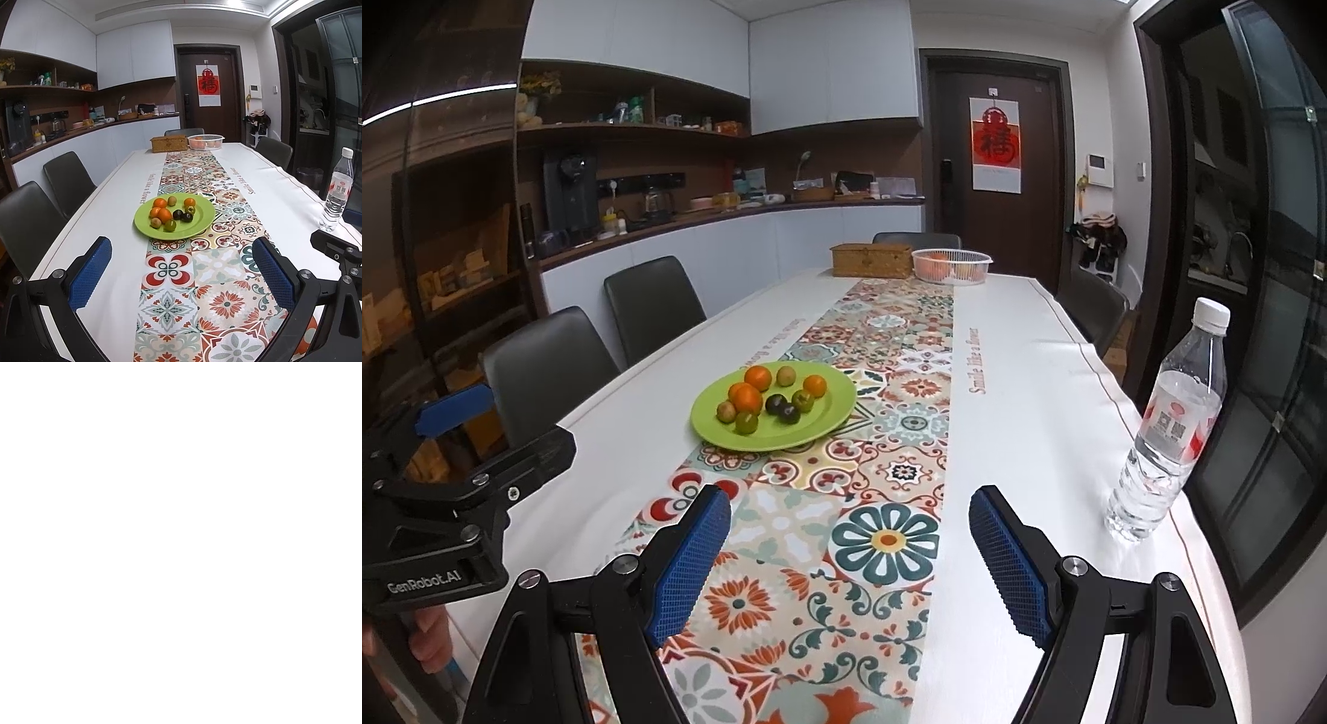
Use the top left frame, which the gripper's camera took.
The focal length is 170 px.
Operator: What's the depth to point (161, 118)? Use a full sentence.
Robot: The z-distance from the camera to point (161, 118) is 2046 mm.
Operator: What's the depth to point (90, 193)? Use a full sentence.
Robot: The z-distance from the camera to point (90, 193) is 1176 mm.
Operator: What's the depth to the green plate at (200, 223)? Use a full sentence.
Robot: The z-distance from the camera to the green plate at (200, 223) is 420 mm.
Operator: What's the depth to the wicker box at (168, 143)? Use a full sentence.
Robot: The z-distance from the camera to the wicker box at (168, 143) is 1199 mm.
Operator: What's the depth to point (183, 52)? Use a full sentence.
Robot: The z-distance from the camera to point (183, 52) is 2052 mm.
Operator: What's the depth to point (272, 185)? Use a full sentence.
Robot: The z-distance from the camera to point (272, 185) is 605 mm.
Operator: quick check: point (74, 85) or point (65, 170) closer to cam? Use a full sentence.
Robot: Between point (74, 85) and point (65, 170), the one more in the foreground is point (65, 170).
